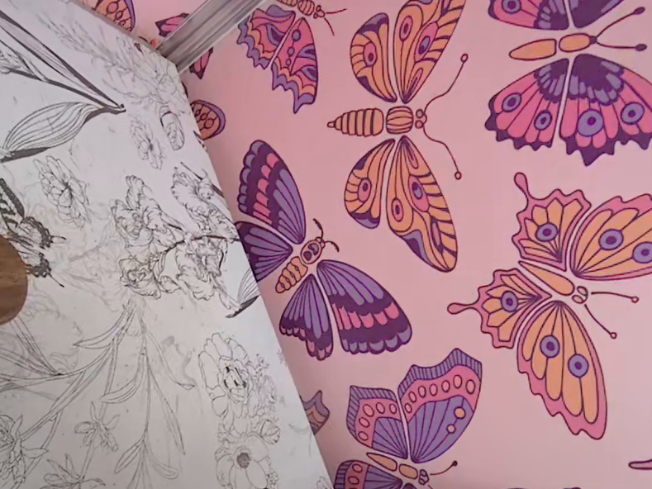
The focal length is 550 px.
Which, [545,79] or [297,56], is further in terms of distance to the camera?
[297,56]

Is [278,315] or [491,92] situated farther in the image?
[278,315]

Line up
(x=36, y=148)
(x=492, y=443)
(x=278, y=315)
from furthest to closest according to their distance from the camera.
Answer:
1. (x=278, y=315)
2. (x=492, y=443)
3. (x=36, y=148)

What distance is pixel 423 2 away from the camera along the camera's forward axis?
0.718m

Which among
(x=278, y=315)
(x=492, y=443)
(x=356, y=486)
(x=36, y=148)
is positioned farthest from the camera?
(x=278, y=315)

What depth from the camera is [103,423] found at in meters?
0.393

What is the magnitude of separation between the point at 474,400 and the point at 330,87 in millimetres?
406

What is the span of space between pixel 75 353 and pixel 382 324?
0.397 metres

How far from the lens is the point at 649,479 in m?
0.579

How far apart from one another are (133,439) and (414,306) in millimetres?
383

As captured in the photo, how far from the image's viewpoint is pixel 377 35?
73.7cm

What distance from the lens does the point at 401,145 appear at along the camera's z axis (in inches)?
28.04

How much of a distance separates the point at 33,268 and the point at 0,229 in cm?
3.5

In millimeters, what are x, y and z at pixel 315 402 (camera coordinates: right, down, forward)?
(-18, 200, 725)

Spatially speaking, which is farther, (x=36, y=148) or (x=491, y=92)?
(x=491, y=92)

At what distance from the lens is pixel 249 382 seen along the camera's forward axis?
1.973ft

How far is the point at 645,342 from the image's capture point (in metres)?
0.594

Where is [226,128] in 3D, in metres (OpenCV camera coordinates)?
(-0.147, -0.149, 0.812)

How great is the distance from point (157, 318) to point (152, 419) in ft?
0.329

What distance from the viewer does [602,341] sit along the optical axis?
0.608m

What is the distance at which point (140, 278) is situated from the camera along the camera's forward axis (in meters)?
0.514

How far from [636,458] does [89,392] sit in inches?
21.21

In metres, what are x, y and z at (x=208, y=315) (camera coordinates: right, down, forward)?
(-0.131, 0.074, 0.592)
